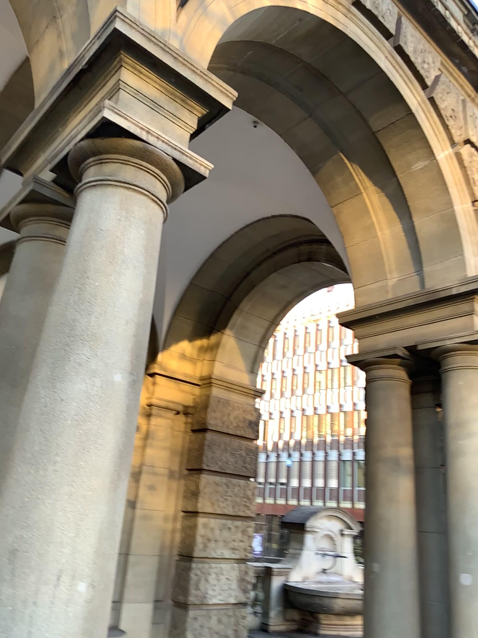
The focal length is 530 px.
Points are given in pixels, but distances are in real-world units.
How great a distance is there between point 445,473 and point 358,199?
2418mm

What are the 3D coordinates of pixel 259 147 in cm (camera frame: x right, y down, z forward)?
(19, -147, 472)

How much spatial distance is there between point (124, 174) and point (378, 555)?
10.8 feet

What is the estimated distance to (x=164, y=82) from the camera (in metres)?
2.22

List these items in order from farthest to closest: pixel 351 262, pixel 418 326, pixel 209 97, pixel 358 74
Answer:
1. pixel 351 262
2. pixel 418 326
3. pixel 358 74
4. pixel 209 97

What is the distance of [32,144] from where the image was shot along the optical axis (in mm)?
2684

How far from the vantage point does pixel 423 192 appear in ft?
13.9

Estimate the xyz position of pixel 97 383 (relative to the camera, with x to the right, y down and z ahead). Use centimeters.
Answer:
(-47, 24, 176)

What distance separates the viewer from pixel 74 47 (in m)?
2.86

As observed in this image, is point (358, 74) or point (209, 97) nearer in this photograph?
point (209, 97)

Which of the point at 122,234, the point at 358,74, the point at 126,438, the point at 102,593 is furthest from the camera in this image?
the point at 358,74

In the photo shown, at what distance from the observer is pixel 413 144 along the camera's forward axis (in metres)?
4.12

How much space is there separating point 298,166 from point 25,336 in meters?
3.21

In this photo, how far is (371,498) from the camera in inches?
159

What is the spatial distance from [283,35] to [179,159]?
5.77 ft

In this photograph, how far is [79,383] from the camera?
1.75 meters

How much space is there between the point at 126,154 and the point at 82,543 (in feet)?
4.62

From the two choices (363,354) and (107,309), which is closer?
(107,309)

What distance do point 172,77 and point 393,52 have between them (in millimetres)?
2345

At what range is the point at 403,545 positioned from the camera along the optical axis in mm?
3828

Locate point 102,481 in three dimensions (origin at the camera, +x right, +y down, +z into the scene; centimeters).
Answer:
(-43, 53, 167)

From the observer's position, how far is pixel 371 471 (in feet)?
13.4

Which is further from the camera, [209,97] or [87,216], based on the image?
[209,97]
